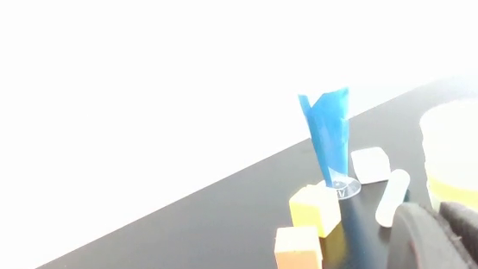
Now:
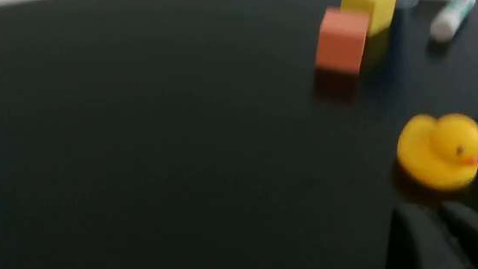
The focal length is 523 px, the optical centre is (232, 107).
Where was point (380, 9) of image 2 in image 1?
[325, 212]
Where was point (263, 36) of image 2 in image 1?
[228, 265]
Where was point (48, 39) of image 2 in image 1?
out of view
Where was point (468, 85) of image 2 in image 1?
hidden
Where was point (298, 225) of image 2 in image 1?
out of view
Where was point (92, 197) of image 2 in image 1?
out of view
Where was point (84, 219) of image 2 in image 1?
out of view
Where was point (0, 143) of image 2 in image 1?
out of view
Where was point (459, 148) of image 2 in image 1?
out of view
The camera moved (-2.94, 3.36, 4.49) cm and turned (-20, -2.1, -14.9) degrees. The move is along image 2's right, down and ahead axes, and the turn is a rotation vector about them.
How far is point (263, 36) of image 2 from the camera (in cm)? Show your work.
Same point in image 1: (228, 265)
Lens distortion: small
Corrected for the turn = (228, 265) rotated by (20, 2.1, 14.9) degrees = (231, 76)
Parallax in y = 76 − 36 = 40 px
Pixels from centre = 76 − 107 = -31 px
Depth = (focal length × move down − pixels from centre × move ahead) ÷ parallax = (523 × 3.36 − (-31) × 4.49) ÷ 40 = (1757.28 − (-139.19)) ÷ 40 = 1896.47 ÷ 40 = 47.4 cm
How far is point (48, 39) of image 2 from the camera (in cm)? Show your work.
Same point in image 1: out of view, so can't triangulate
Depth ≈ 47.2 cm
